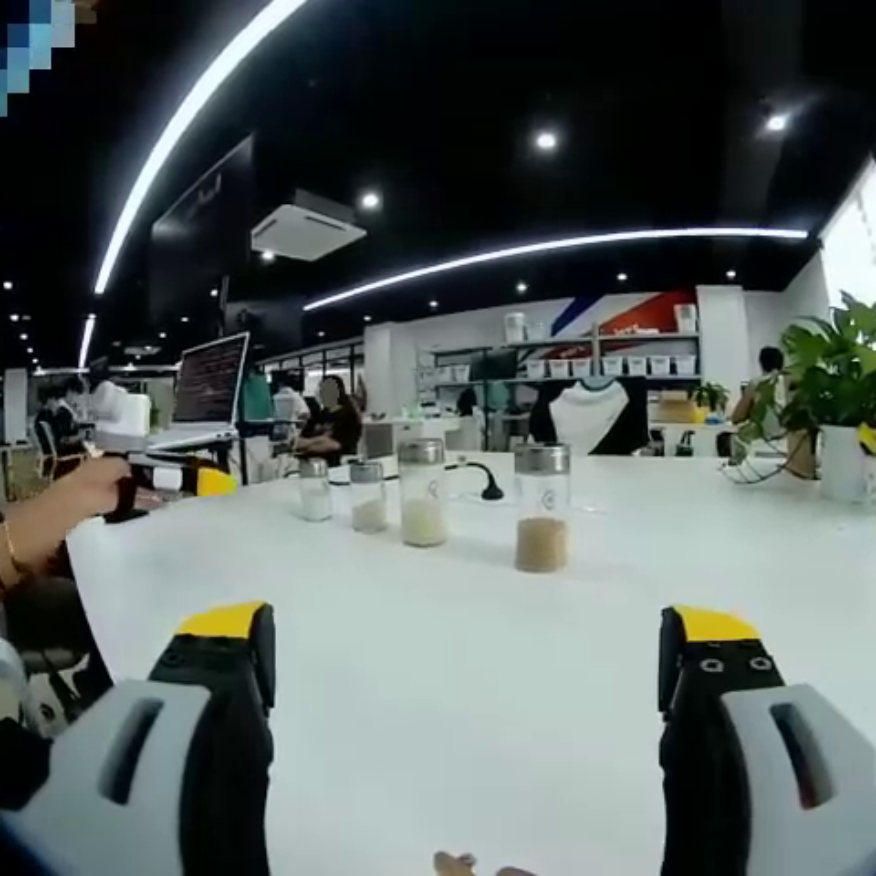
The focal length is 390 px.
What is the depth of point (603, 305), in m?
4.978
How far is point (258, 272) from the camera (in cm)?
391.7
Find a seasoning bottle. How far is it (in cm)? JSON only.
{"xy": [541, 466], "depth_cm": 34.8}
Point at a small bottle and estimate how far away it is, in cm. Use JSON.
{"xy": [367, 488], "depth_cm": 48.4}
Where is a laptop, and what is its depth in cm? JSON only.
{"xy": [208, 382], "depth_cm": 83.6}
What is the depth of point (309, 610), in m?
0.280
